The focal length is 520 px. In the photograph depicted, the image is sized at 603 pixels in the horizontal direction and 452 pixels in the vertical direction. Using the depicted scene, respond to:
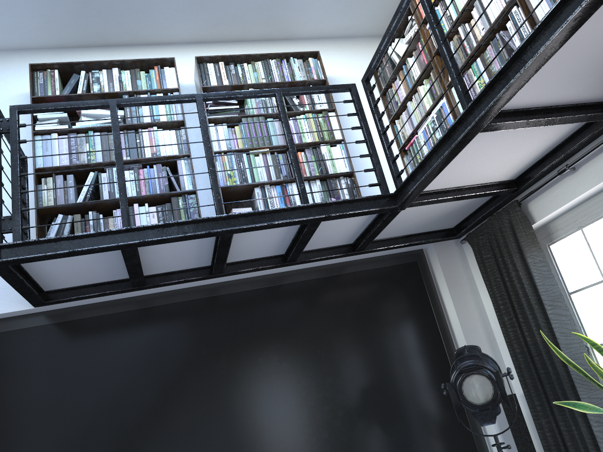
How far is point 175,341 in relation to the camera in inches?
142

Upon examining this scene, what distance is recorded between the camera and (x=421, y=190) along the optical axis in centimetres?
299

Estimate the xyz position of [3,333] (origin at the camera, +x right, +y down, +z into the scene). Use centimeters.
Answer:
(-194, 84, 339)

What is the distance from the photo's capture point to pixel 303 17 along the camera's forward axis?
4.53 meters

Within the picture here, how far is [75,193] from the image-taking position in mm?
3500

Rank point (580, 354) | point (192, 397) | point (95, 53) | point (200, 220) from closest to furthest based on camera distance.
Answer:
point (200, 220) < point (580, 354) < point (192, 397) < point (95, 53)

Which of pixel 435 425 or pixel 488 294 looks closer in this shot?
pixel 435 425

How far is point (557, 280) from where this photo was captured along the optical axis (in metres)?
3.44

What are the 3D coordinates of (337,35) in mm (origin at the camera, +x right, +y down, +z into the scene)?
(330, -1578, 4840)

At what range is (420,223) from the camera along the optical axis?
12.8 ft

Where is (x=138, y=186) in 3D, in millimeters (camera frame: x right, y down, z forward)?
(-1128, -126, 3602)

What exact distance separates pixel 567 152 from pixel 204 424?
280cm

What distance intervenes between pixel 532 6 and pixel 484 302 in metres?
2.22

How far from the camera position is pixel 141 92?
153 inches

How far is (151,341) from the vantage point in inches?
140

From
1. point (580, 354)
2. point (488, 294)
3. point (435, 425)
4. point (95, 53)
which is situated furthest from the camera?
point (95, 53)

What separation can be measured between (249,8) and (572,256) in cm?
305

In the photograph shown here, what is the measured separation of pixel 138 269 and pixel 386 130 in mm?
1754

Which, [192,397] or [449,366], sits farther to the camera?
[449,366]

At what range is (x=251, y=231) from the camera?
9.75 ft

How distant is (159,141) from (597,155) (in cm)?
280

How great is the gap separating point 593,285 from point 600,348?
39 cm
